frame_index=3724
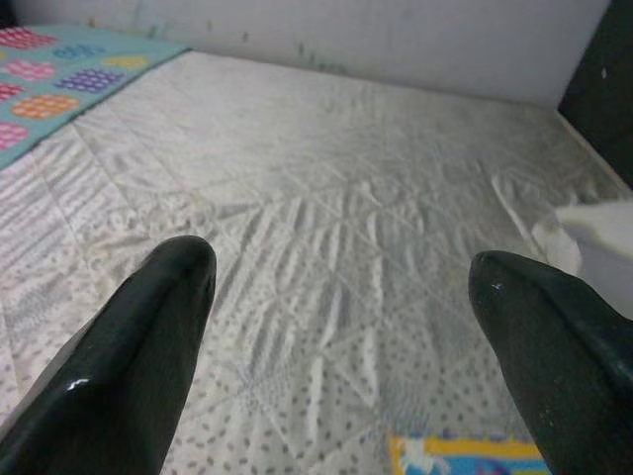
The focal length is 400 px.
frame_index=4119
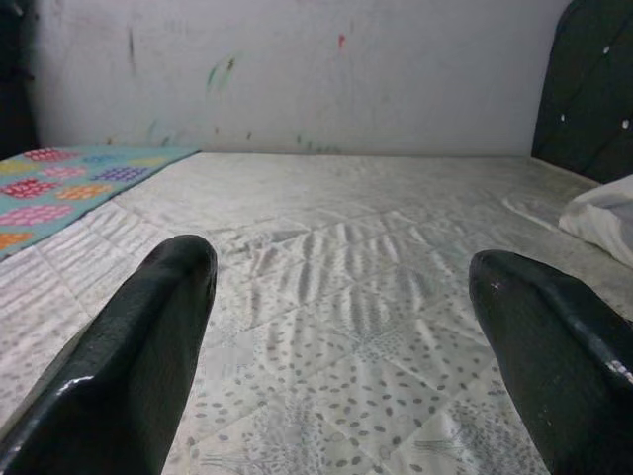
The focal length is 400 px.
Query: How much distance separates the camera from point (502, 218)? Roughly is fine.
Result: It's 829mm away.
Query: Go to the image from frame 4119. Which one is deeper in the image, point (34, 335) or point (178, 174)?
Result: That's point (178, 174).
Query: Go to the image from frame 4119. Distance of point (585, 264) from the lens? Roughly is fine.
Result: The camera is 624mm from point (585, 264).
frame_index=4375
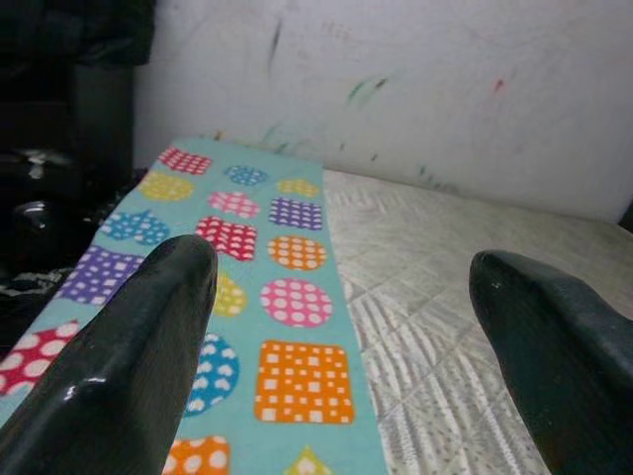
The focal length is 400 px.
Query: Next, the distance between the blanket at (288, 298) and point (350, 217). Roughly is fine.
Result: roughly 409mm
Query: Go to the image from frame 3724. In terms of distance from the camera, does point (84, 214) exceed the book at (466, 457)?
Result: Yes.
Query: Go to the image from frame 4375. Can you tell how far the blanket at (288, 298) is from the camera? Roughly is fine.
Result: Looks like 715mm.
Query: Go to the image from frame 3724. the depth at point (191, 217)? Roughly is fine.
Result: That's 643mm.
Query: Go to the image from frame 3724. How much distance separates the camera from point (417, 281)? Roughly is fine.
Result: The depth is 592mm.
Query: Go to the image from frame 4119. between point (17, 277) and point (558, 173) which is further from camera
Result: Farther: point (558, 173)
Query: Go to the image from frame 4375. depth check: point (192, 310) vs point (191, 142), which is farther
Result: The farther one is point (191, 142).
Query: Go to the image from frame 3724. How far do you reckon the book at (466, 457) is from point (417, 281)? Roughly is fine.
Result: It comes to 248mm.
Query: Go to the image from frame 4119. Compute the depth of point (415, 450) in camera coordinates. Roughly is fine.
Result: Close to 299mm.
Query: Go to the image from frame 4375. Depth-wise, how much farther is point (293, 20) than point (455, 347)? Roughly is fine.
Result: Point (293, 20) is 450mm farther back.
